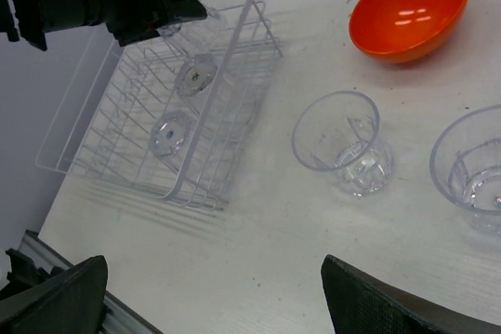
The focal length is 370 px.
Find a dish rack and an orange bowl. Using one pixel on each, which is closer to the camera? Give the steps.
Dish rack: pixel (103, 148), depth ≈ 75.6 cm
Orange bowl: pixel (407, 15), depth ≈ 40.1 cm
Comparison: 40.1 < 75.6
Closer to the camera: orange bowl
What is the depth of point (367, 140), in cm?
40.2
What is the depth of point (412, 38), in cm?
39.5
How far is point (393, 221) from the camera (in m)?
0.36
